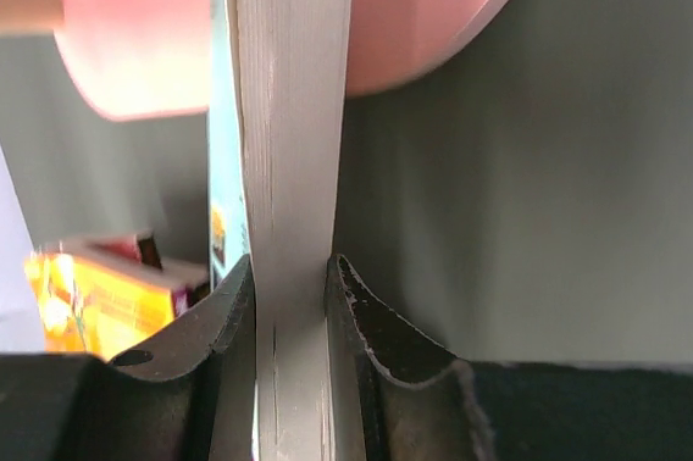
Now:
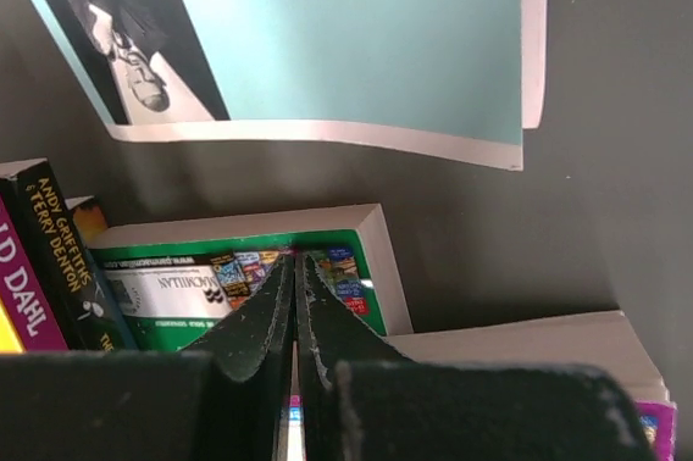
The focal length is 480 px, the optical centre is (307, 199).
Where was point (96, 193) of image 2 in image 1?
hidden
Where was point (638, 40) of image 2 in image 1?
[489, 327]
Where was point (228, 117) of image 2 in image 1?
hidden
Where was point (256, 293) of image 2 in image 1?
on the gripper
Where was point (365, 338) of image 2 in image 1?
on the gripper
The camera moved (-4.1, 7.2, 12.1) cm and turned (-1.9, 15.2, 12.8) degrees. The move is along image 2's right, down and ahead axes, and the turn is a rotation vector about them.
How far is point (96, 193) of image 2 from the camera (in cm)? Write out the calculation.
Match in image 1: hidden, so can't triangulate
Depth by eye ≈ 20.8 cm
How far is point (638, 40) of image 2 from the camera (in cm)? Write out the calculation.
Match in image 1: (489, 327)
Lens distortion: small
Corrected for the turn = (489, 327) rotated by (1.9, -15.2, -12.8) degrees = (374, 276)
Parallax in x = 374 - 638 = -264 px
Pixels from centre = 374 - 307 = 67 px
Depth = (focal length × move right - pixels from centre × move ahead) / parallax = (480 × (-4.1) - 67 × 12.1) / (-264) = (-1968 - 810.7) / (-264) = -2778.7 / (-264) = 10.5 cm
